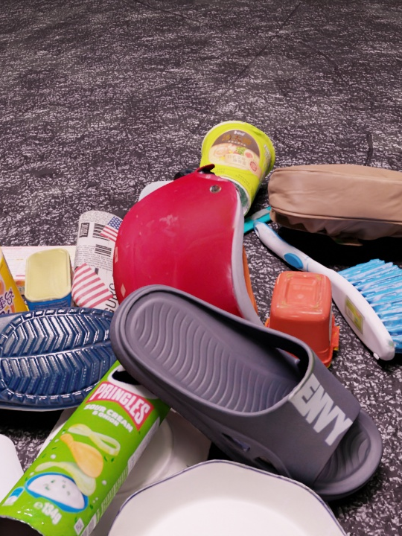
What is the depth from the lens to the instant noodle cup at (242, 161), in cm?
97.6
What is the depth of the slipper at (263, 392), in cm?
57.2
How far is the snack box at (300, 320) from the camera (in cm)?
74.1
